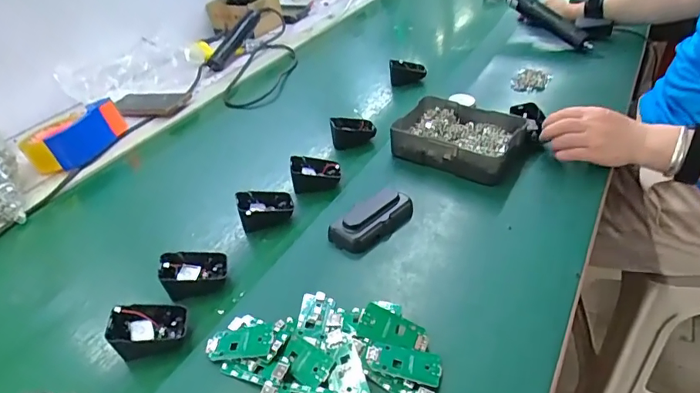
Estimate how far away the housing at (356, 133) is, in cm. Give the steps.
Edges: (331, 132), (376, 132)
Real size ~ 7.0 cm
Size in pixels = 376 - 331 = 45 px
Focal length ~ 470 px
Distance from the camera = focal length * real size / size in pixels = 470 * 7.0 / 45 = 73.1 cm
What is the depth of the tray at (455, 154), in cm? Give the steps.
Edges: (391, 124), (520, 155)
Real size ~ 18.6 cm
Size in pixels = sqrt((520 - 391)**2 + (155 - 124)**2) = 133 px
Distance from the camera = focal length * real size / size in pixels = 470 * 18.6 / 133 = 65.7 cm
